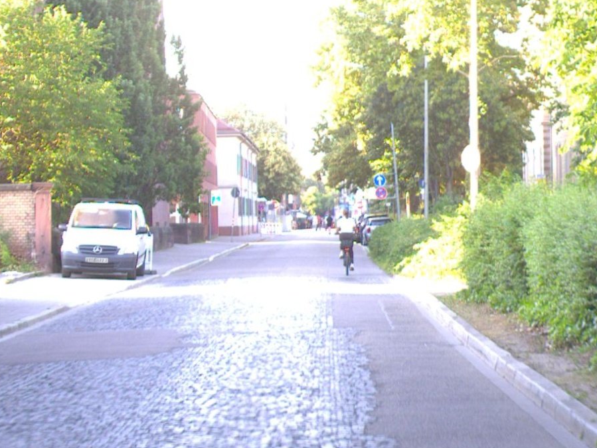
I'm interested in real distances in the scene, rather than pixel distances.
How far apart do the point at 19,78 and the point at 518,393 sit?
39.0m

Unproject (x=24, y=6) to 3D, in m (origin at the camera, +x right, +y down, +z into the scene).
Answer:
(-7.29, -5.73, 60.91)

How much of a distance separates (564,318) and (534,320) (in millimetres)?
3938

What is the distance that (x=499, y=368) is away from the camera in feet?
82.8

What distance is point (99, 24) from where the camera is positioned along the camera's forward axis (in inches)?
2913

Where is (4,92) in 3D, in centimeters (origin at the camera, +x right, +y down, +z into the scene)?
(-761, -337, 5920)

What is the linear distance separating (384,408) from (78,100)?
40.8 m

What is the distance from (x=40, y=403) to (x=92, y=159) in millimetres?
38947

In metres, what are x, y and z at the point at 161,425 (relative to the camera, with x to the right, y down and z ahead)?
(-1.07, 1.55, 17.74)

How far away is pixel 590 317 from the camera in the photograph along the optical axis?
25.2m

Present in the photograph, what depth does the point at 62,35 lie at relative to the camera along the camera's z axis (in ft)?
199

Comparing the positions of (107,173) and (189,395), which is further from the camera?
(107,173)

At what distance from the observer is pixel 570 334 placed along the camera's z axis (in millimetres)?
25771

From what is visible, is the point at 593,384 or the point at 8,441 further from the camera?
the point at 593,384

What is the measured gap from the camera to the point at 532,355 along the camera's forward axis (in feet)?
85.7

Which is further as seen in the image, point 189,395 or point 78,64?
point 78,64

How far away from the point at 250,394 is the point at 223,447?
17.4 feet

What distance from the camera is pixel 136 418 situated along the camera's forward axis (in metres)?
18.6

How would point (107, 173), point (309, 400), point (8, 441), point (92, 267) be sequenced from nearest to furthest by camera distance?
1. point (8, 441)
2. point (309, 400)
3. point (92, 267)
4. point (107, 173)

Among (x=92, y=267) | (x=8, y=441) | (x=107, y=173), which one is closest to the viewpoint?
(x=8, y=441)

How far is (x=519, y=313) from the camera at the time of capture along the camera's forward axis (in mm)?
34157

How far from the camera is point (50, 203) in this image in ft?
195

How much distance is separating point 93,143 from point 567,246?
32278 mm
